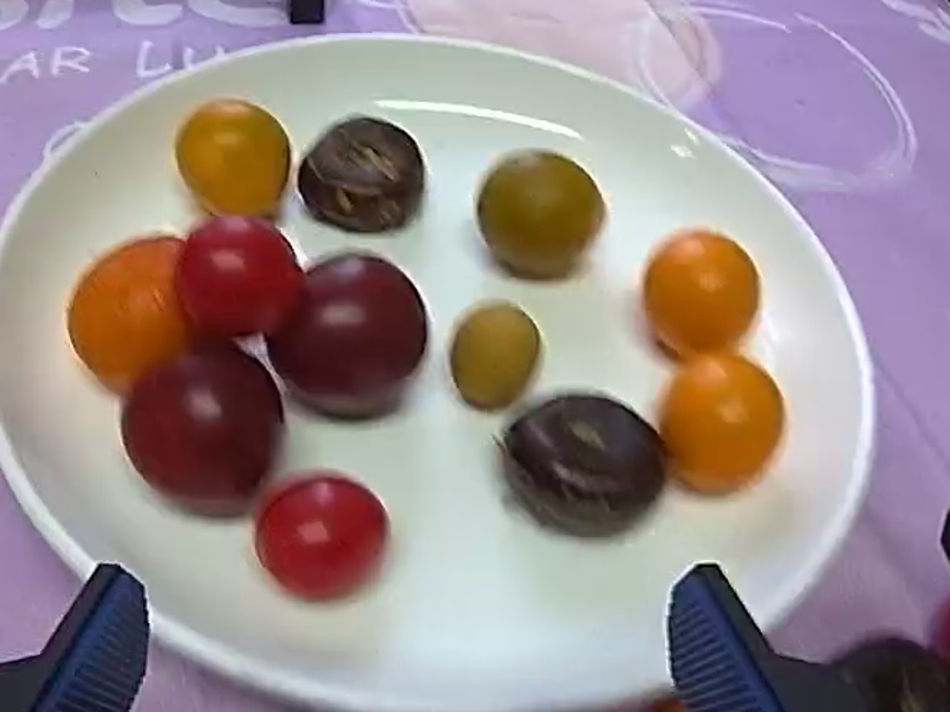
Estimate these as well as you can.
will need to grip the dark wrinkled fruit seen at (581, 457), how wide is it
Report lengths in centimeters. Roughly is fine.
4 cm
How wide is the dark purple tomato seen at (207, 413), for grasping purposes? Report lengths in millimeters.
36 mm
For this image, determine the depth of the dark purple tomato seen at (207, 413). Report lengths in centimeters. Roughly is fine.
20 cm
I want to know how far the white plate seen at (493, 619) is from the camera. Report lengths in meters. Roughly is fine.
0.21 m
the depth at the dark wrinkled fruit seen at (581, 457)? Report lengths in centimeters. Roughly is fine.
21 cm
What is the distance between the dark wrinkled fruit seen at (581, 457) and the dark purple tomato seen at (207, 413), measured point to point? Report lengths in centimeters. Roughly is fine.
9 cm
